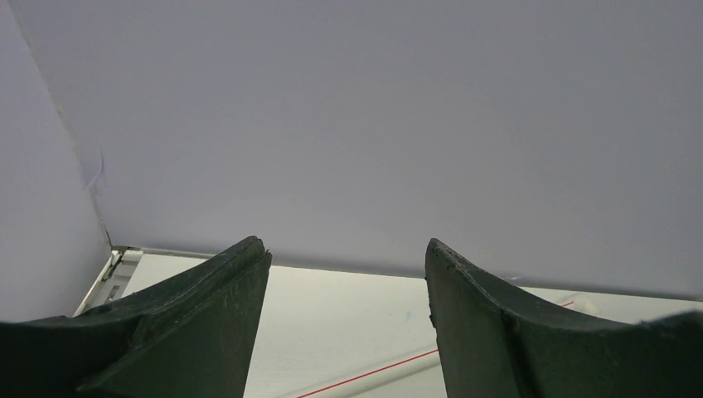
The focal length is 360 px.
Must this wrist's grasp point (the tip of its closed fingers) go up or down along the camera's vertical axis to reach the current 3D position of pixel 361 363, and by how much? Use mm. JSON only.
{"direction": "down", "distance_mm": 209}

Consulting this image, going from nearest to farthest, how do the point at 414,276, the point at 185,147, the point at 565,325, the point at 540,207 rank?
the point at 565,325 → the point at 185,147 → the point at 540,207 → the point at 414,276

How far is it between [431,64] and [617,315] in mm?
593

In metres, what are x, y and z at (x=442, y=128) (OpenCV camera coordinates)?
(0.111, -0.096, 0.464)

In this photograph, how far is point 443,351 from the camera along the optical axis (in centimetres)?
11.5

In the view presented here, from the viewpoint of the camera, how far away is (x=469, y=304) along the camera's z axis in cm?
8.6

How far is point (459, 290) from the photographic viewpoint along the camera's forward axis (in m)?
0.095

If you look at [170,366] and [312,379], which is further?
[312,379]

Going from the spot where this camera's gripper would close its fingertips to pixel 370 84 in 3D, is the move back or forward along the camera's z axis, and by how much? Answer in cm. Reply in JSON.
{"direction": "forward", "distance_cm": 27.3}

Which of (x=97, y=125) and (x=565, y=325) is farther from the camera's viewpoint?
(x=97, y=125)

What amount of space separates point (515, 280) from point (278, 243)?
1.450 feet

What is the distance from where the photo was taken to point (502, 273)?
2.160 ft

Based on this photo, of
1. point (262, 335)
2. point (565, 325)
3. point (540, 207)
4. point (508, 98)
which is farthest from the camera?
point (540, 207)

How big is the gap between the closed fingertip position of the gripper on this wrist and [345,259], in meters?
0.479

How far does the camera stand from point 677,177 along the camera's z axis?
0.525 m

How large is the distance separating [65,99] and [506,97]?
21.00 inches

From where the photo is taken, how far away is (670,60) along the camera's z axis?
1.350ft

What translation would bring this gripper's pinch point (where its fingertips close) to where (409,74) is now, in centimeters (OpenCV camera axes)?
(6.6, -16.6, 26.6)

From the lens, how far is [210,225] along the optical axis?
1.844 feet

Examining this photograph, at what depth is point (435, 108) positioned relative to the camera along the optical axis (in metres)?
0.444

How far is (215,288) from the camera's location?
9.7cm

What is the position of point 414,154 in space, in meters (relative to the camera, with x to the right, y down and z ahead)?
(0.078, -0.066, 0.488)

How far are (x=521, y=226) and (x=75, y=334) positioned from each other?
615 mm

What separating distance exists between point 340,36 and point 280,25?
6.4cm

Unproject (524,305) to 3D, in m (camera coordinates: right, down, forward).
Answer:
(0.037, 0.022, 0.078)

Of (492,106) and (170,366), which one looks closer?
(170,366)
